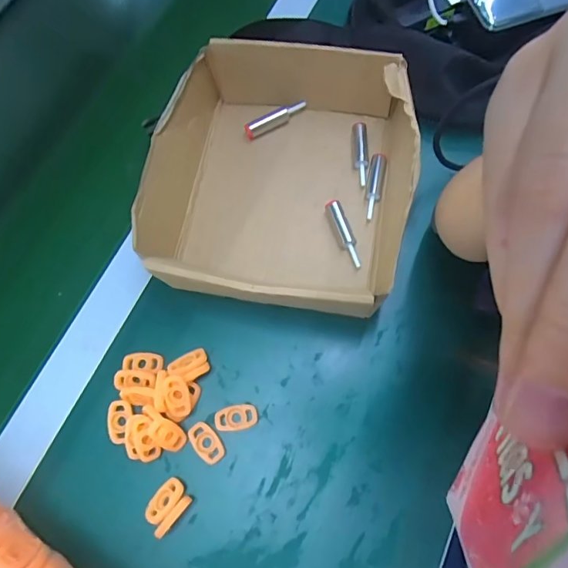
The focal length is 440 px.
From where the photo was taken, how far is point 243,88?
16.42 inches

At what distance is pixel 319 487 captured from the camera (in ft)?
1.064

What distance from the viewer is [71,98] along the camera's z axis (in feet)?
5.107

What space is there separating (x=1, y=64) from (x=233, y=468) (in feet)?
5.155

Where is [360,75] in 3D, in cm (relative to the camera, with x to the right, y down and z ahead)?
(6.7, -18.1, 38.2)

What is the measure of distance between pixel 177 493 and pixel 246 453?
0.184 ft

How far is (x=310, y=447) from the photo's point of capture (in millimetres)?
335

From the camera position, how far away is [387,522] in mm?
309

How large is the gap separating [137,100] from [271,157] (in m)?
1.485

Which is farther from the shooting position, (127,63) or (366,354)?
(127,63)

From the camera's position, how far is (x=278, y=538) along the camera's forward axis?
1.031ft

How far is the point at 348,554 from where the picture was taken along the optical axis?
1.003 ft

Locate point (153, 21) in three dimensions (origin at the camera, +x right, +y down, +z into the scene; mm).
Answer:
(-437, -883, 1495)

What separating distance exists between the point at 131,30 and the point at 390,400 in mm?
1513

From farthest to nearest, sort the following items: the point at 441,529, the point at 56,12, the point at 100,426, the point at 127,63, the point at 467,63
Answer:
the point at 127,63 → the point at 56,12 → the point at 467,63 → the point at 100,426 → the point at 441,529

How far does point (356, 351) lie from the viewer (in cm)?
35.5

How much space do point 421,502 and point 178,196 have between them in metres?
0.314

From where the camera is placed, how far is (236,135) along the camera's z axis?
434mm

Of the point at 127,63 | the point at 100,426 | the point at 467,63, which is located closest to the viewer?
the point at 100,426

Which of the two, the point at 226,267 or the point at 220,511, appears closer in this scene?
the point at 220,511

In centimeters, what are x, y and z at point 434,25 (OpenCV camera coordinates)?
(14.5, -25.0, 42.2)

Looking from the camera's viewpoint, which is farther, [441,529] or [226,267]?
[226,267]

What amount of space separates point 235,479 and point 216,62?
0.352 meters
